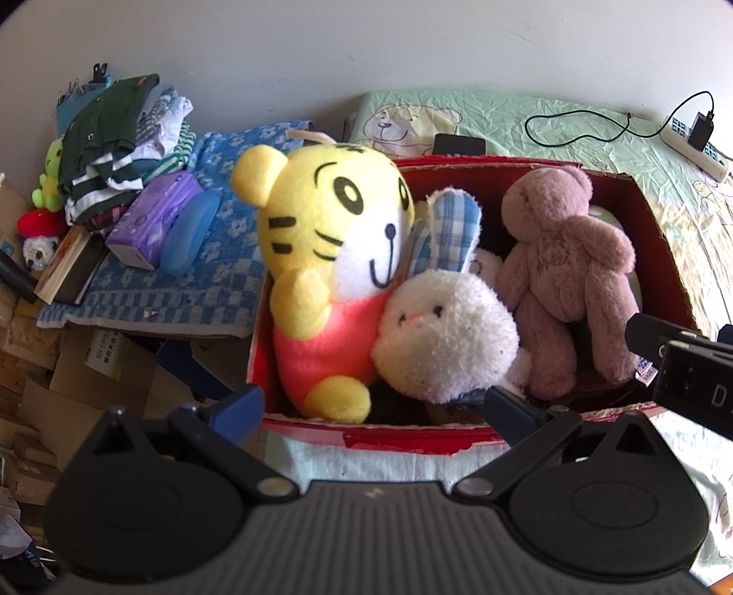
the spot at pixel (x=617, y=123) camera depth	17.4 inches
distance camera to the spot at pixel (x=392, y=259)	7.7 inches
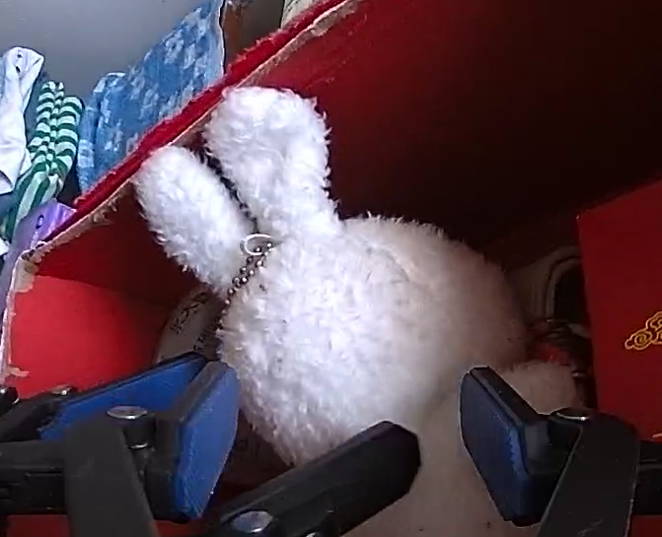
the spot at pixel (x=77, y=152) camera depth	27.4 inches
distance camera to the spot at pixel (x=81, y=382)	11.7 inches
